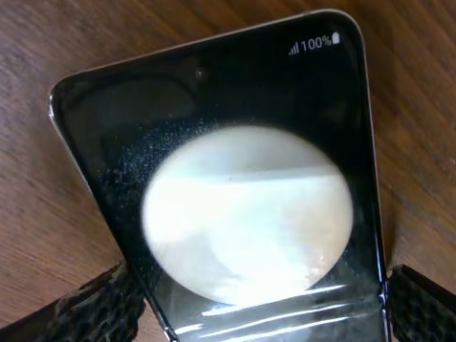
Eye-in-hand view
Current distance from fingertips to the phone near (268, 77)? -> around 60 millimeters
